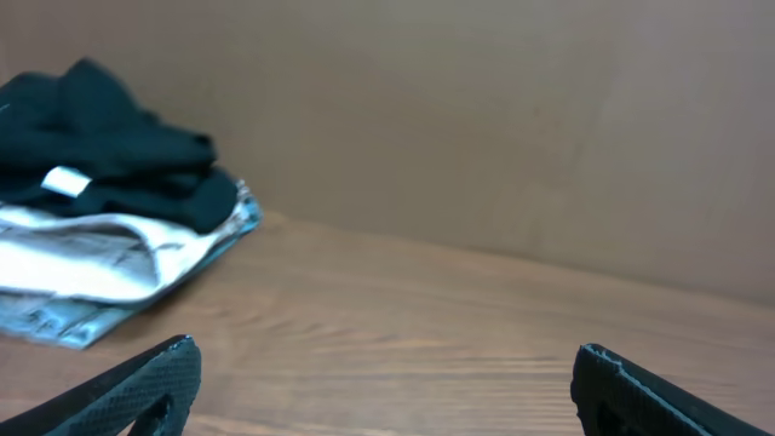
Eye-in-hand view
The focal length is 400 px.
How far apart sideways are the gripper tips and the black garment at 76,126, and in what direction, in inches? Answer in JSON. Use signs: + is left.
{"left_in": 11}

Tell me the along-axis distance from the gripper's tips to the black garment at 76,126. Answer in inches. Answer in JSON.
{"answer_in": 11}

